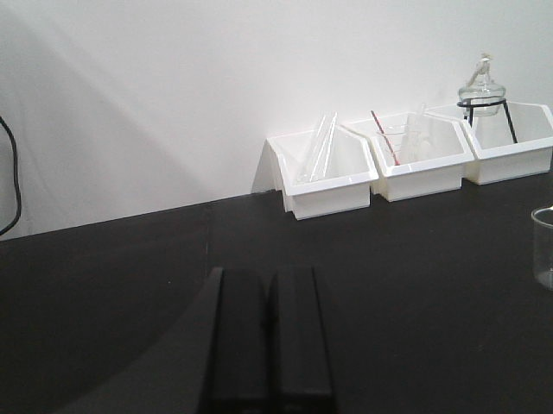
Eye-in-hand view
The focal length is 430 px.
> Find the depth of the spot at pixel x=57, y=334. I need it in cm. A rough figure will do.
49 cm
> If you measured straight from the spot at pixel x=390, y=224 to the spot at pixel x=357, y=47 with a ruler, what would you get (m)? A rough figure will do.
0.39 m
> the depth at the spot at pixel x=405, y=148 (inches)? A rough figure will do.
34 in
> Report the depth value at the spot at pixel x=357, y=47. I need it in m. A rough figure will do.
0.84 m
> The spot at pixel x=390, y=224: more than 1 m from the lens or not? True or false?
False
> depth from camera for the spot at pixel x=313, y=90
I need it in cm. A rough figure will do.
85 cm
